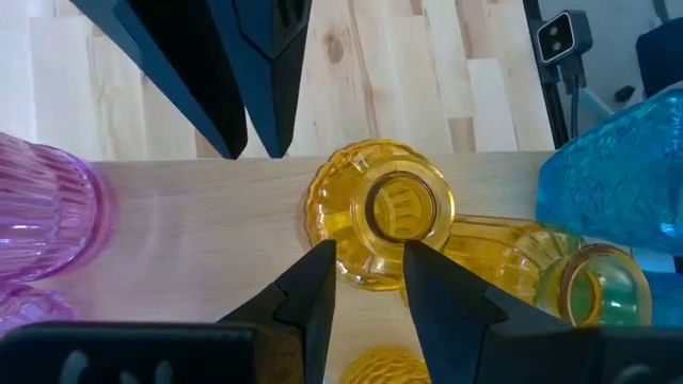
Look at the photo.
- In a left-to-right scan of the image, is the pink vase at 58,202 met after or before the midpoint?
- before
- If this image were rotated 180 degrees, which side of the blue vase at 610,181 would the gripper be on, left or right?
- right
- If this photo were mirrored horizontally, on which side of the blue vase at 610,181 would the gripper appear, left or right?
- right
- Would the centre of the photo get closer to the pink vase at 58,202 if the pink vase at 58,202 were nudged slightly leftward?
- no
